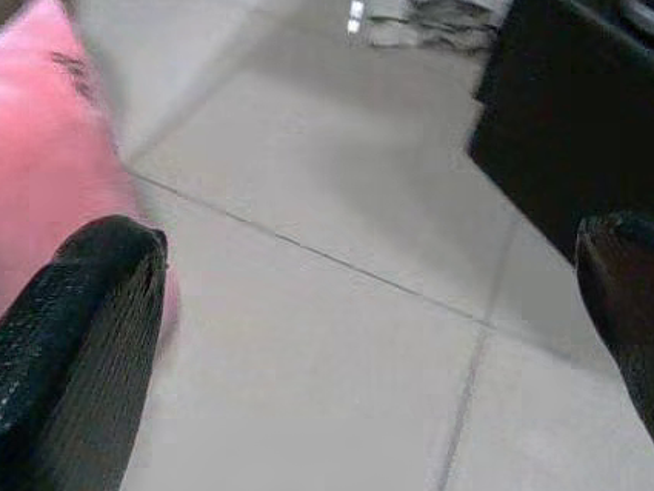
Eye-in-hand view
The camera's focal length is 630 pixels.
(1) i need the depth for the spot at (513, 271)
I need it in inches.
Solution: 34.2 inches from the camera.
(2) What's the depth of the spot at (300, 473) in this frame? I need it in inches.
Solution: About 25.7 inches.
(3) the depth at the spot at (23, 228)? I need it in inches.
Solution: The spot at (23, 228) sits about 18.6 inches away.
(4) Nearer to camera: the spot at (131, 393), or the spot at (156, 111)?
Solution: The spot at (131, 393) is closer to the camera.
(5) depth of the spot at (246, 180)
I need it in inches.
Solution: Around 36.1 inches.
